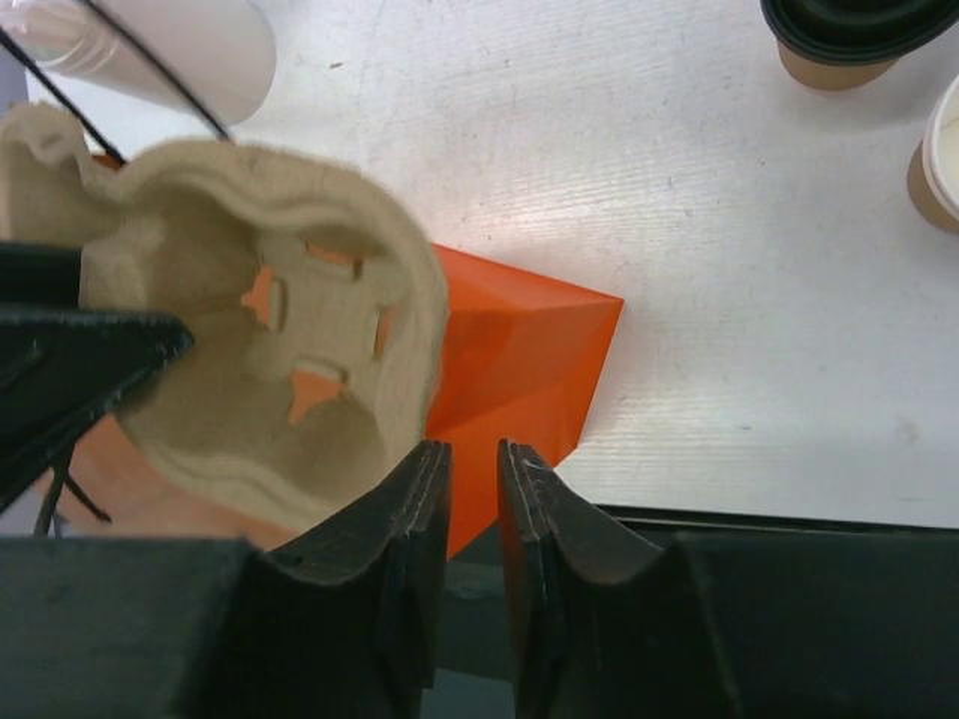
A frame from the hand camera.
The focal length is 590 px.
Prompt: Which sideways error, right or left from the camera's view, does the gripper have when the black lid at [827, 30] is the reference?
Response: left

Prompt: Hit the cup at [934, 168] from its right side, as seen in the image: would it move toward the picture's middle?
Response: yes

